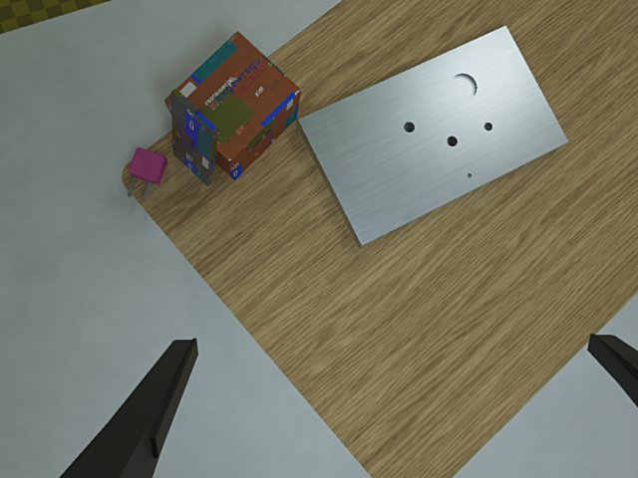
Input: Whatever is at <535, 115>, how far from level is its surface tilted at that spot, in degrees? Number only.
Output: 0
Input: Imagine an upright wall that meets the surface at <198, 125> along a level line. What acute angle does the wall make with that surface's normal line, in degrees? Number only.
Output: 76
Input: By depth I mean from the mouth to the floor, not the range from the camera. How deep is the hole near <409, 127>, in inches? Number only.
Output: 0.6
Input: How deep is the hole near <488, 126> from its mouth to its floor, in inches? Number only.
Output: 0.4
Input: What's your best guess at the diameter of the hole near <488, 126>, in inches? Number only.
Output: 0.3
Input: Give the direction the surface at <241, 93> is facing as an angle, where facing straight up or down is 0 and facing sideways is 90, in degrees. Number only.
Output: 0
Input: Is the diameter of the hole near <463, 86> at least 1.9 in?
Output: no
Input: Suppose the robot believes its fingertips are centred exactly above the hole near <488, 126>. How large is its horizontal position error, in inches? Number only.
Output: 9.3
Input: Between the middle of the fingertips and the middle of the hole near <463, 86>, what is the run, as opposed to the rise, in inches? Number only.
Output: 9.8
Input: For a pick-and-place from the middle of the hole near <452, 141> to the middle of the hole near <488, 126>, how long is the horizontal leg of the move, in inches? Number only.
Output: 1.5
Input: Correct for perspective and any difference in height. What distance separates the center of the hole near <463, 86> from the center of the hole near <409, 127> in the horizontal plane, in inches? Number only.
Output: 2.6
